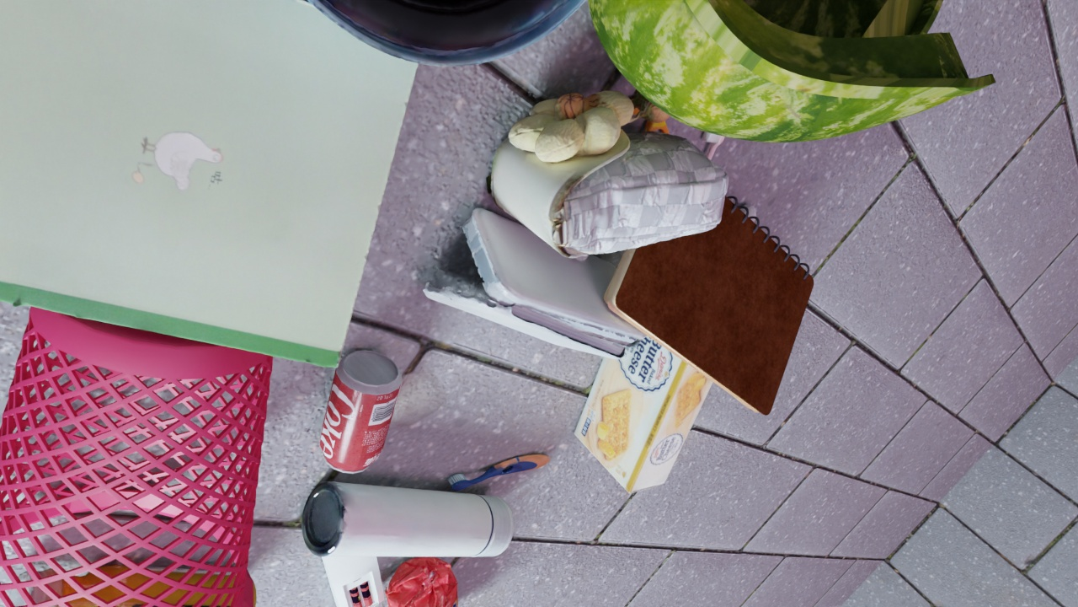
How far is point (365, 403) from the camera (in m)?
0.615
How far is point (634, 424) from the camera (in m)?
0.798
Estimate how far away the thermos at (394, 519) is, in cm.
76.9
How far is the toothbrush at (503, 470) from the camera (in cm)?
84.7
